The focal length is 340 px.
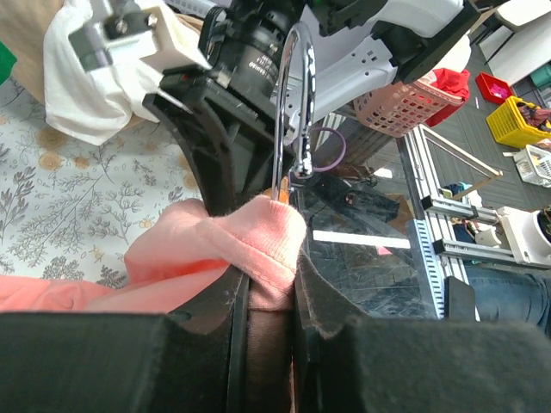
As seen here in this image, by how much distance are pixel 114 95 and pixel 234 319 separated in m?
0.42

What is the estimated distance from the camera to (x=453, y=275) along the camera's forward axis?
74.4 centimetres

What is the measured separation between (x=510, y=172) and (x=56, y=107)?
11.831 feet

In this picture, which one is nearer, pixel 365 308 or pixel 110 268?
pixel 110 268

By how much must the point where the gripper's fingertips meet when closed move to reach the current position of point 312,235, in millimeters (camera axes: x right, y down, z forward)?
(70, 27, 479)

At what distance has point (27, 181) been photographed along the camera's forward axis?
1.491ft

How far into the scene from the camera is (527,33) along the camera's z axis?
3.62m

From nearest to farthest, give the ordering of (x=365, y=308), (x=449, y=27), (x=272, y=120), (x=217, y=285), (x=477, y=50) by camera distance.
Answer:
(x=217, y=285), (x=272, y=120), (x=449, y=27), (x=365, y=308), (x=477, y=50)

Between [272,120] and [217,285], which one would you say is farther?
[272,120]

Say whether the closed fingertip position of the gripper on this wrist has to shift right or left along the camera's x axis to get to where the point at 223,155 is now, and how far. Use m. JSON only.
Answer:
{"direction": "left", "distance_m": 0.036}

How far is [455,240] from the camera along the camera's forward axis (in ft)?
2.61

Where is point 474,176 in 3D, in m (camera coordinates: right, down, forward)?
(1.613, -0.281, 2.713)

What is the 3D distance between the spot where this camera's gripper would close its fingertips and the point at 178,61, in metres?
0.15

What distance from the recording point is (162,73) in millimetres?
235

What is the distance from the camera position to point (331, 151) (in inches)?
28.36

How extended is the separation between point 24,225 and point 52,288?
102 millimetres

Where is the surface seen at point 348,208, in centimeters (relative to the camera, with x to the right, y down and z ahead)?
(14.7, -0.5, 69.9)

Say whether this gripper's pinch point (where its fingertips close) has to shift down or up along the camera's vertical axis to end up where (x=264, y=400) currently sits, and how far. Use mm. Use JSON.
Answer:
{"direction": "down", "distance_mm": 38}

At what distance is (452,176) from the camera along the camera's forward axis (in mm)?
2560

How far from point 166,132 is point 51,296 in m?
0.32

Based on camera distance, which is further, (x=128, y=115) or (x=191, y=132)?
(x=128, y=115)

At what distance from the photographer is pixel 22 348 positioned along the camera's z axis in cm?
3.2

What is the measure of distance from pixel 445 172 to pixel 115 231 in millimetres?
2584

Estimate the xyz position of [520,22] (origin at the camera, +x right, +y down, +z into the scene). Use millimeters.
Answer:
(2572, -1995, 3508)

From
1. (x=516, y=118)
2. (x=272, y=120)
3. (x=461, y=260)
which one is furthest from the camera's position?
(x=516, y=118)

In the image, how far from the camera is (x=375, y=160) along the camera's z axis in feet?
2.67

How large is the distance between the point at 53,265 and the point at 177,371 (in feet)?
1.56
